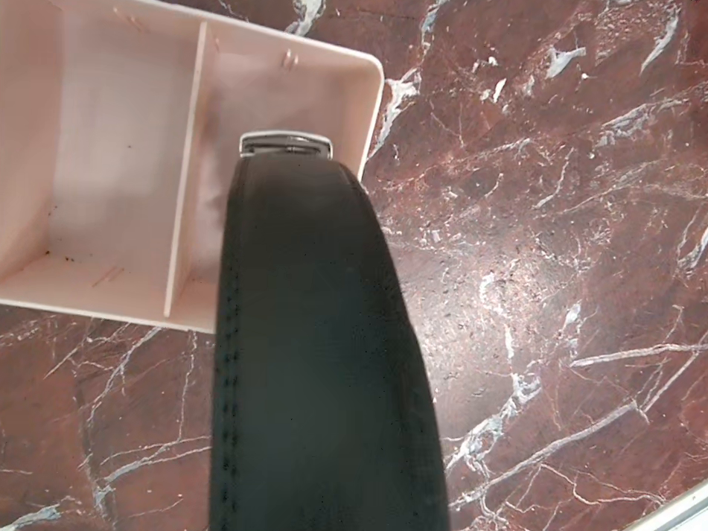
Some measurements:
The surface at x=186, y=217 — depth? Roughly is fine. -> 230 mm
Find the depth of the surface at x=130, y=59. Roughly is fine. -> 247 mm
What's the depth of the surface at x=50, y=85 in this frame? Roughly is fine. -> 234 mm
